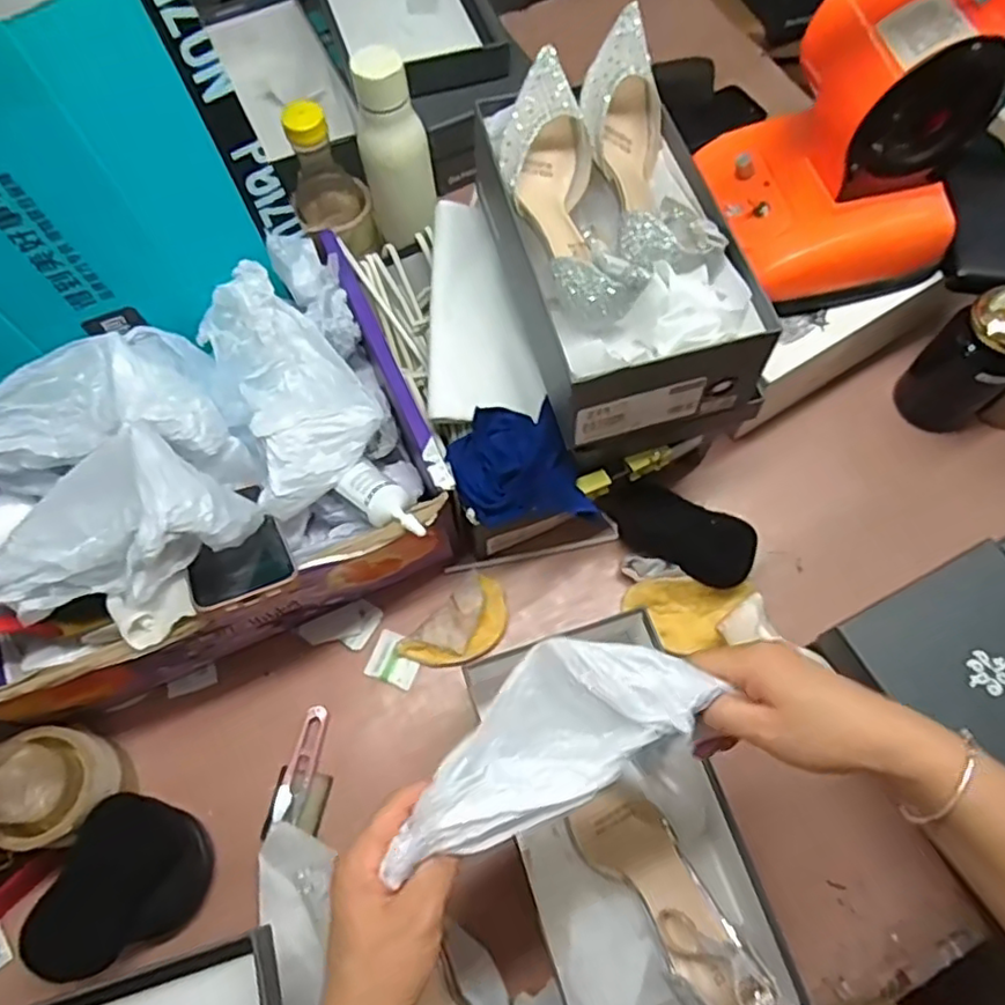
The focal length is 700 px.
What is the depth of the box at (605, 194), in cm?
57.4
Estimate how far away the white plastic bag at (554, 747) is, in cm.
38.9
